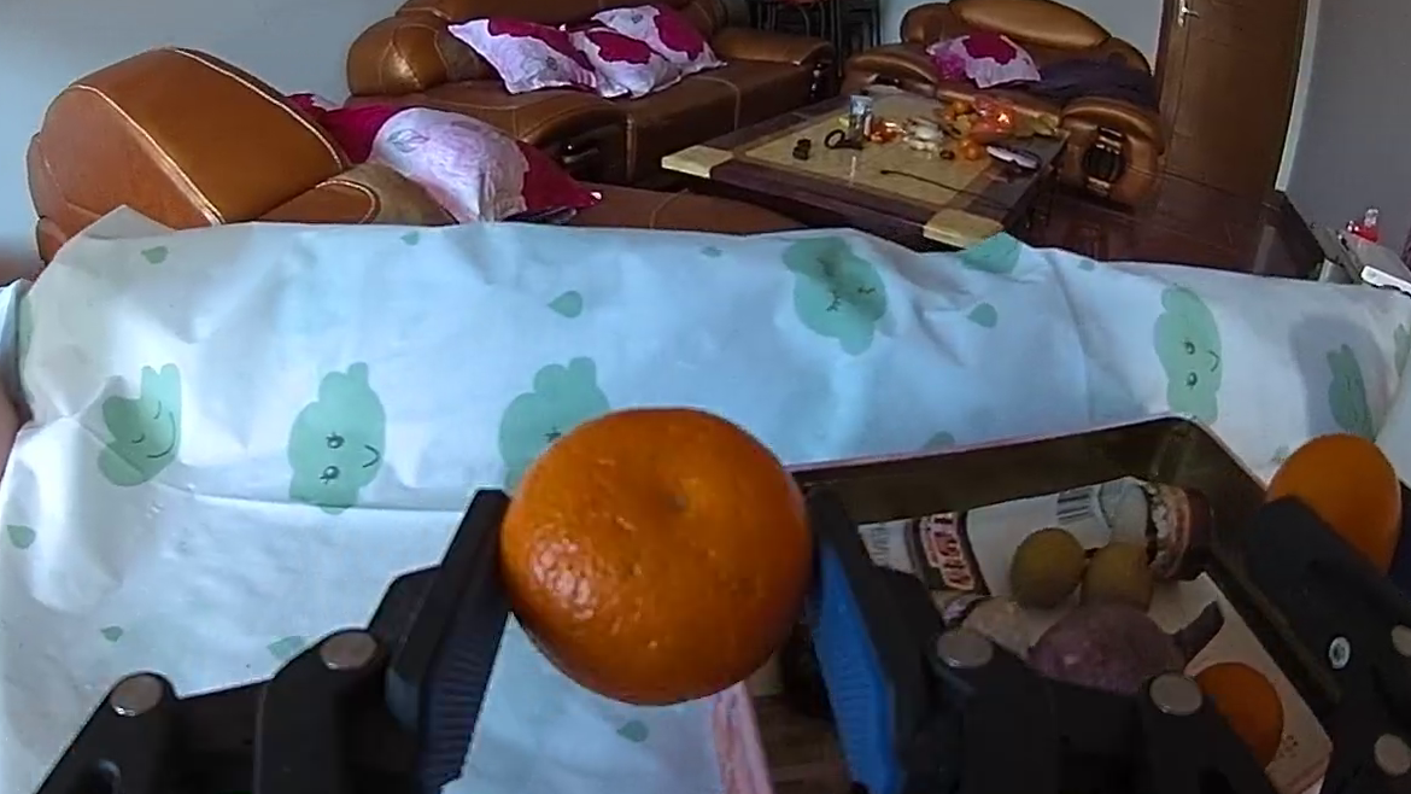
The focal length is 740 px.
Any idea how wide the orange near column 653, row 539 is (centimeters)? 4 centimeters
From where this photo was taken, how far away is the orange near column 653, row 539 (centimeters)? 9 centimeters
